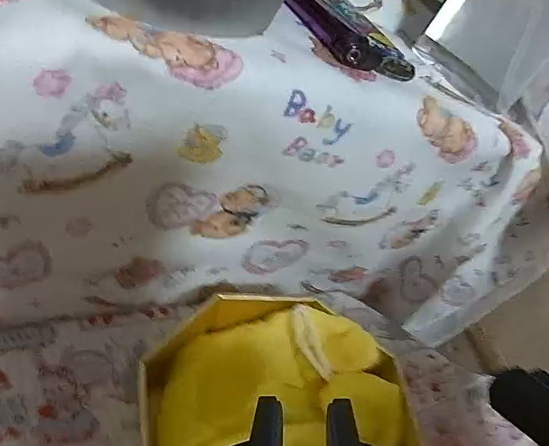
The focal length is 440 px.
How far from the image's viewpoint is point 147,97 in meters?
0.126

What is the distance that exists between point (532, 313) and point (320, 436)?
237 millimetres

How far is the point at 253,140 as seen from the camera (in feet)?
0.499

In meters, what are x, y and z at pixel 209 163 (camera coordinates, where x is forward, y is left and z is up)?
(0.157, 0.023, 0.022)

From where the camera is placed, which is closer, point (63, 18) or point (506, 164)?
point (63, 18)

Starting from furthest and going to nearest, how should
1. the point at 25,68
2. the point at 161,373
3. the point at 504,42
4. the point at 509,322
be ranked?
the point at 509,322, the point at 504,42, the point at 161,373, the point at 25,68

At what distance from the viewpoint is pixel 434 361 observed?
0.920 feet

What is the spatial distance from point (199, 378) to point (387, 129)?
130 millimetres

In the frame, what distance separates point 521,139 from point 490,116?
2.8cm

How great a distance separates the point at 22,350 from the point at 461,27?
0.284 metres

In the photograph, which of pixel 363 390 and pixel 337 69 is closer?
pixel 337 69

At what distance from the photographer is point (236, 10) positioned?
13.7 cm

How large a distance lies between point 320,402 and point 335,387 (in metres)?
0.011

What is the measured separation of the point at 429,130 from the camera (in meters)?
0.183

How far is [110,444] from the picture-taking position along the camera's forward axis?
164mm

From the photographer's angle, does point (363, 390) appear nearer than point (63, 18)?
No

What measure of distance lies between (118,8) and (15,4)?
0.110ft

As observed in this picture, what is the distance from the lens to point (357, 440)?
0.299ft

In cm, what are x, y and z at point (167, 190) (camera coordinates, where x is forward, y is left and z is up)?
(16.2, 4.0, 1.3)

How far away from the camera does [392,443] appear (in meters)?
0.171

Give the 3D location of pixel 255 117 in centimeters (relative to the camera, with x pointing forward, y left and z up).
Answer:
(14.3, 0.7, 3.6)

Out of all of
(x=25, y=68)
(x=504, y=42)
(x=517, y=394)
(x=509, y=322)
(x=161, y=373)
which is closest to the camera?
(x=25, y=68)

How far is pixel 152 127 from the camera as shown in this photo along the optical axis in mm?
135
